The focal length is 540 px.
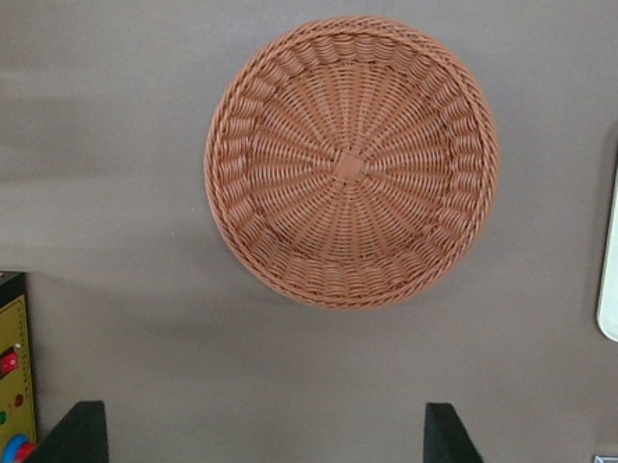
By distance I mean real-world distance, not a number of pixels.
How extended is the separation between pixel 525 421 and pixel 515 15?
47.6 centimetres

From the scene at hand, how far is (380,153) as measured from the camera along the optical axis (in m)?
0.58

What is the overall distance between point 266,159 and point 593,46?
1.201 feet

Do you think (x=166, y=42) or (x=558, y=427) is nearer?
(x=166, y=42)

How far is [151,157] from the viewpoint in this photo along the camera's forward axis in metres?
0.59

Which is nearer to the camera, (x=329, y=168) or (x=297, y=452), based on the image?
(x=329, y=168)

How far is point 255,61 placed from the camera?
51.8 cm

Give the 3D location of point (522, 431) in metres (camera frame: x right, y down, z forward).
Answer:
(0.266, 0.250, 0.666)

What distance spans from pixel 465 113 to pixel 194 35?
291 mm

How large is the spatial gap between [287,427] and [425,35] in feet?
1.56

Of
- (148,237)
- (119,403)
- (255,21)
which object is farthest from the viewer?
(119,403)

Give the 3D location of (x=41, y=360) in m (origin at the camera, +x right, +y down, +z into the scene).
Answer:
(-0.322, 0.156, 0.645)

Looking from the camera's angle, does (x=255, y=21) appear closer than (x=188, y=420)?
Yes

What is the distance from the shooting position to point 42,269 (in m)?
0.62

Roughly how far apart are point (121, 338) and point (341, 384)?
0.882 ft

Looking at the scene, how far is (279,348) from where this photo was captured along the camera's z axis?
64.2 centimetres

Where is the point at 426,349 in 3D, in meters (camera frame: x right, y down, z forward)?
(0.141, 0.142, 0.643)

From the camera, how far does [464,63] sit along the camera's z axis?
0.52m

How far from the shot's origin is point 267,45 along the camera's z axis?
1.863ft

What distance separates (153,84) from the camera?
1.894 feet

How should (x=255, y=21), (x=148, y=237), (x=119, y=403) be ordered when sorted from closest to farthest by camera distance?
(x=255, y=21), (x=148, y=237), (x=119, y=403)

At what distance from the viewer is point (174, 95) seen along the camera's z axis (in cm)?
58.0

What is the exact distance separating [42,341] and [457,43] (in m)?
0.58
